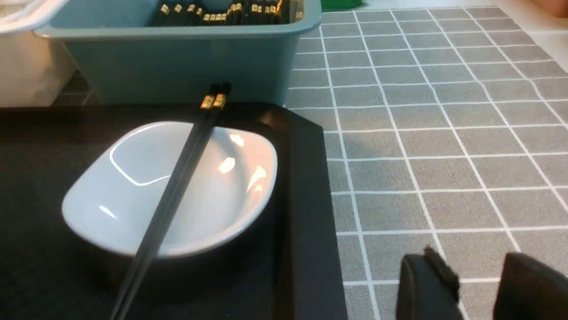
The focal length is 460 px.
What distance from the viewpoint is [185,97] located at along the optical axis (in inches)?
15.93

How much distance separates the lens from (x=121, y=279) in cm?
27.9

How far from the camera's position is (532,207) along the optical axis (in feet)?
1.039

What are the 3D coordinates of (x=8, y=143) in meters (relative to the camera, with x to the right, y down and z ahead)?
(-0.228, -0.014, 0.391)

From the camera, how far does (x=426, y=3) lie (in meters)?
0.623

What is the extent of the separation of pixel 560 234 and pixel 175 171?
254 millimetres

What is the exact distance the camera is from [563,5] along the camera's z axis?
1.844ft

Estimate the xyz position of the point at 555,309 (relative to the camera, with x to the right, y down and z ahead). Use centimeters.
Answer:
(4.9, 2.7, 8.3)

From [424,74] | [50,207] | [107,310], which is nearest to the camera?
[107,310]

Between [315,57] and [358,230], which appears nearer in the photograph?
[358,230]

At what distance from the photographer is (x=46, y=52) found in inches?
15.75

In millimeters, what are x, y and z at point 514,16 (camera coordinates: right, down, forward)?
(290, -181, 578)

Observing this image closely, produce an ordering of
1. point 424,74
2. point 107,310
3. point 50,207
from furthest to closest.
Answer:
point 424,74, point 50,207, point 107,310

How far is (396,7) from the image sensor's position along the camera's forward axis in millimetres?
613

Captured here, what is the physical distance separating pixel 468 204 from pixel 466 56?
235 millimetres

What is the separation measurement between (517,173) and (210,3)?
0.441 metres

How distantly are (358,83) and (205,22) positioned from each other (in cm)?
21.2

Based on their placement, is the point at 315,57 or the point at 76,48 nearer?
the point at 76,48

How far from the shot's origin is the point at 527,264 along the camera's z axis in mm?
97

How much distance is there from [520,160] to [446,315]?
1.036 ft

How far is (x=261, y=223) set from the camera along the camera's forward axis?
30.8 centimetres

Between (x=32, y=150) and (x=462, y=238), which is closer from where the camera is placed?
(x=462, y=238)

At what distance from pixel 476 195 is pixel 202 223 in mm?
194
